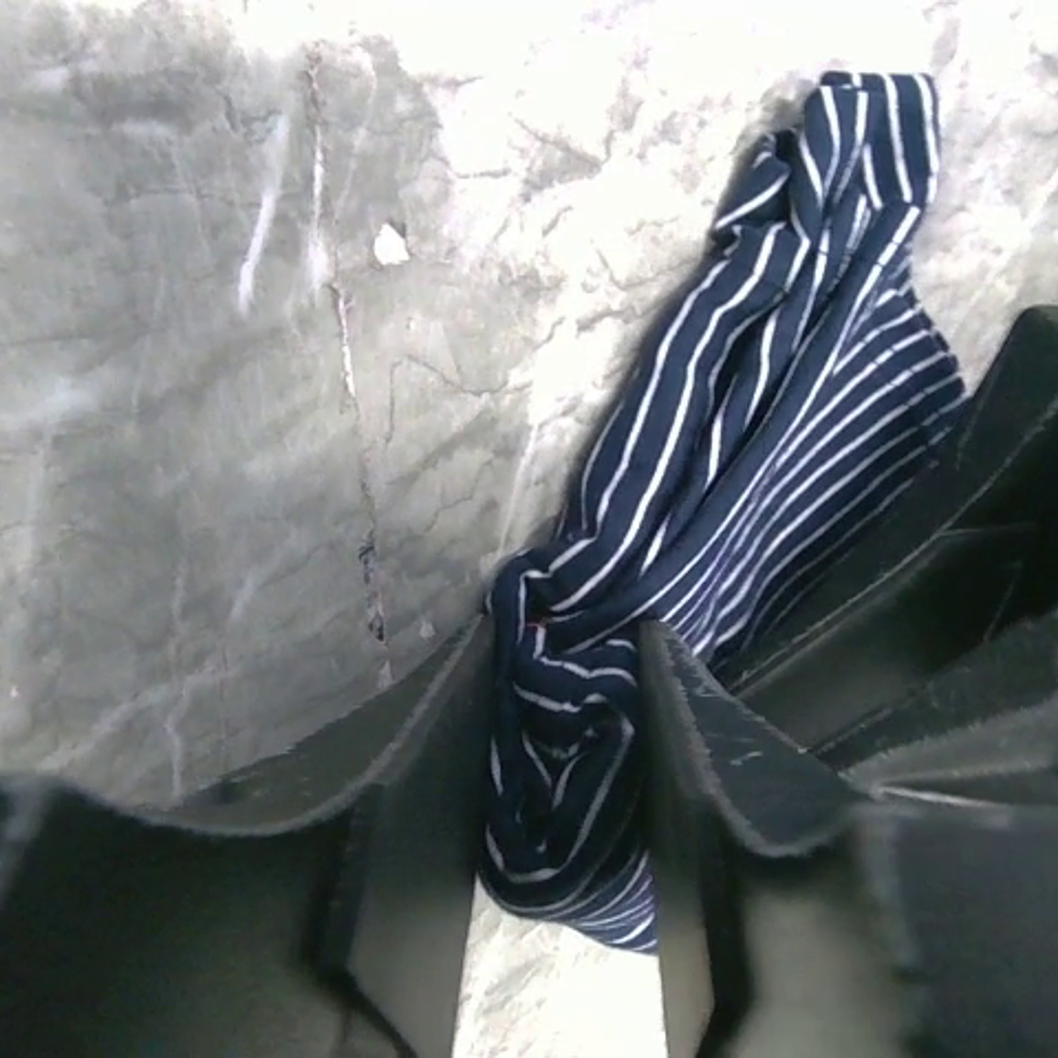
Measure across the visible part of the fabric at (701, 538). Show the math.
Physical size ~ 18.4 cm
Endpoints: (497, 898), (936, 128)
Size in the image = sqrt((936 - 497)**2 + (898 - 128)**2) = 886 px
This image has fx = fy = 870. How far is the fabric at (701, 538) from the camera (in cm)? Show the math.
Depth = focal length * physical size / size in the image = 870 * 18.4 / 886 = 18.1 cm
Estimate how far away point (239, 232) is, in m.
0.107
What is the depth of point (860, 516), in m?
0.201
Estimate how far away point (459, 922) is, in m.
0.123
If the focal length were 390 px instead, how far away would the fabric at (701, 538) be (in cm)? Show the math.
Depth = focal length * physical size / size in the image = 390 * 18.4 / 886 = 8.1 cm
